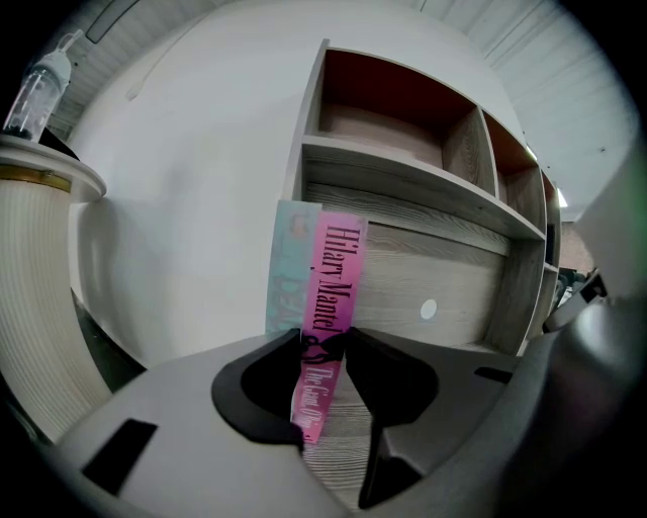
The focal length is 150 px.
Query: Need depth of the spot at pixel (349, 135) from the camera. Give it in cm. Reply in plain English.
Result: The depth at the spot at pixel (349, 135) is 27.1 cm.
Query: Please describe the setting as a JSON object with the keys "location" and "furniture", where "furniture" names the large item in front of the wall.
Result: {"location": "indoors", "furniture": "wood-grain shelving unit"}
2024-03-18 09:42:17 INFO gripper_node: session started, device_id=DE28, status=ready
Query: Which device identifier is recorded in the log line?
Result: DE28
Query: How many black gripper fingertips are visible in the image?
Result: Two fingertips
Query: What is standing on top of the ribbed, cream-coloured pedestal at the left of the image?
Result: A clear bottle with a white top is standing on the pedestal.
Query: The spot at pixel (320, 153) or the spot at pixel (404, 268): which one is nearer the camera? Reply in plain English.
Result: Of the spot at pixel (404, 268) and the spot at pixel (320, 153), the one nearer the lens is the spot at pixel (320, 153).
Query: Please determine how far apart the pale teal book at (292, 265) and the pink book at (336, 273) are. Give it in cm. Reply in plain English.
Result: A string stretched from the pale teal book at (292, 265) to the pink book at (336, 273) would measure 3.8 cm.
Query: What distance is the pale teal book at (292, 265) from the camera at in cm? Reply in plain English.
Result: In this image, the depth of the pale teal book at (292, 265) is roughly 11.5 cm.
